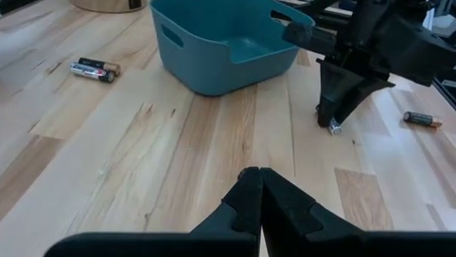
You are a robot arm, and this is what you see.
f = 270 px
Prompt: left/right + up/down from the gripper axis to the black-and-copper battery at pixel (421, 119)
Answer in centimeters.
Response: 24.3 cm right, 4.8 cm down

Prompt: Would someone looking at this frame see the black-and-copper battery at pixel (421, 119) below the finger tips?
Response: no

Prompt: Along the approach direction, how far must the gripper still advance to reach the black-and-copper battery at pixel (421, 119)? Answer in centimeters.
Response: 25.4 cm

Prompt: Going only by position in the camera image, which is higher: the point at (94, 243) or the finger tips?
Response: the finger tips

